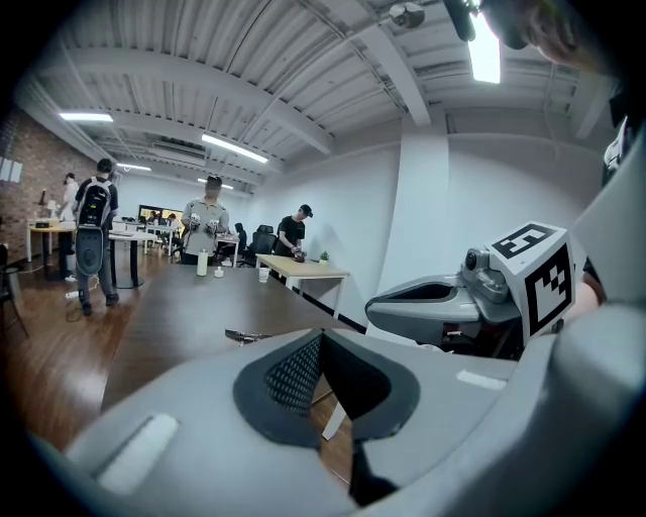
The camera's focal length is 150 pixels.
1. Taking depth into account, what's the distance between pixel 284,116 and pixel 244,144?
Looks like 1.82 m.
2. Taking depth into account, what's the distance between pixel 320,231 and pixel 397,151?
Looks like 1.68 m.
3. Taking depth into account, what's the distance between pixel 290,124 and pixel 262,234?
Looks like 2.19 m.
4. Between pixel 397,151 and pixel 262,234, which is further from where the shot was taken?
Pixel 262,234 is further.
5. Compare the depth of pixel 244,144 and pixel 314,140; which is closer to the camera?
Pixel 314,140 is closer to the camera.
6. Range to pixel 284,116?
1.67 m or so.
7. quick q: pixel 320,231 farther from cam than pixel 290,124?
yes
